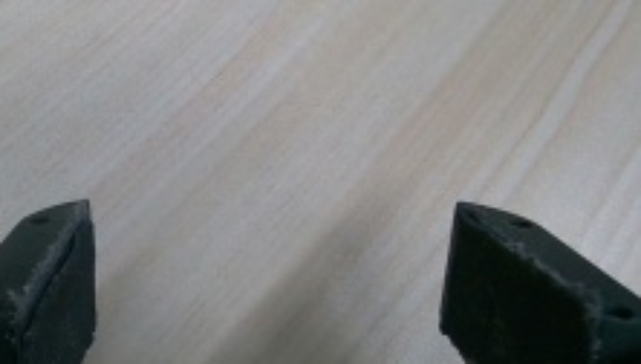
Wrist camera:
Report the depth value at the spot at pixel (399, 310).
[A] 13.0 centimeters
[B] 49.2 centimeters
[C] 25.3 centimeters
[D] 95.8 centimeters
A
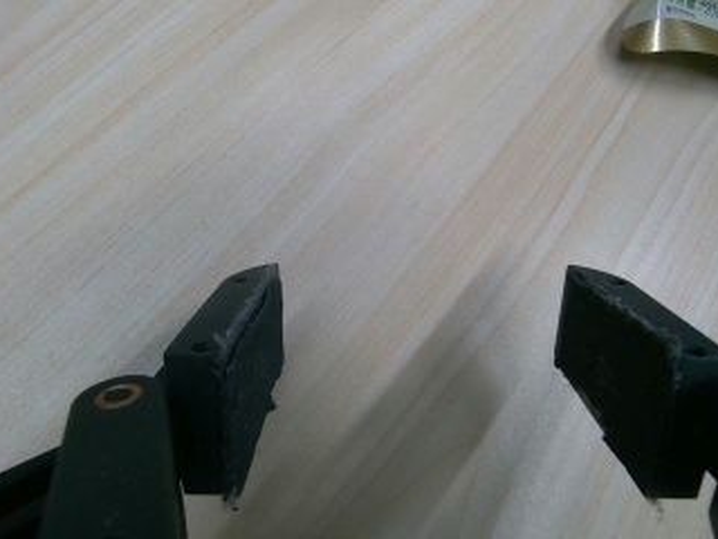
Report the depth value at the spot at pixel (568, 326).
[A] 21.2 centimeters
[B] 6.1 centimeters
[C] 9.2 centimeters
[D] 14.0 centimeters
C
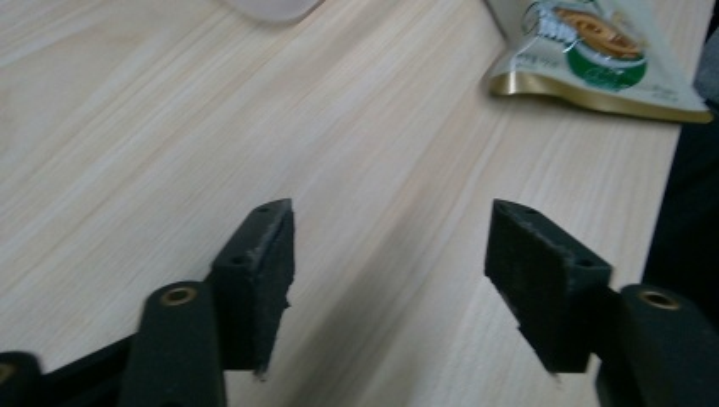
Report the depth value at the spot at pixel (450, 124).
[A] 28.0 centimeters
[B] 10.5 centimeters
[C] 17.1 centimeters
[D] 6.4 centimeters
C
